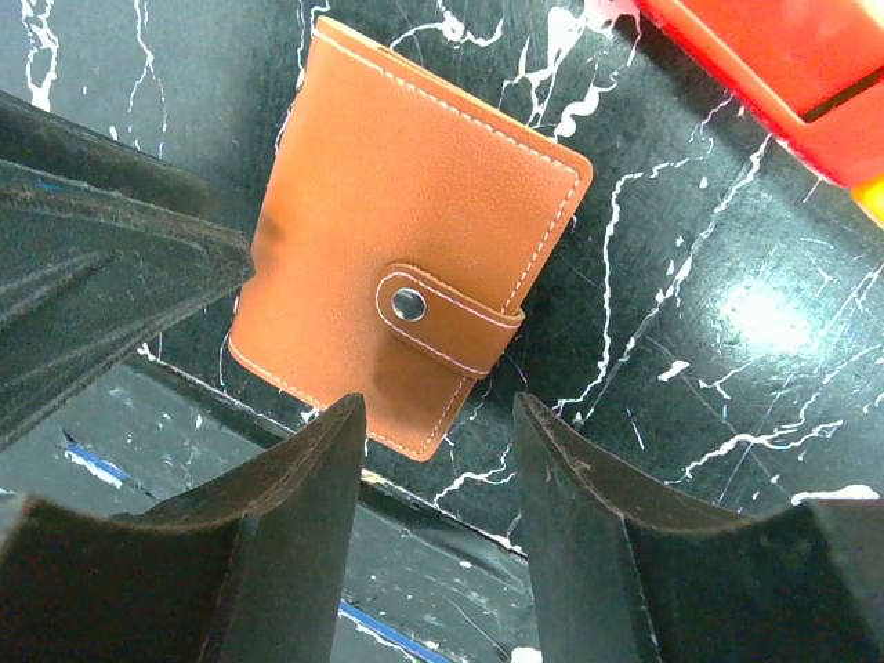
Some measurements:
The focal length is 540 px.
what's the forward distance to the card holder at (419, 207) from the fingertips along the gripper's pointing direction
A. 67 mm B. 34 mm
B
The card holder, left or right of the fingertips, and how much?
left 5 mm
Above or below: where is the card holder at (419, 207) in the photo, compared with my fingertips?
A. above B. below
A
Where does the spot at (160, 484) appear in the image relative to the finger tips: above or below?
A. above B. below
B
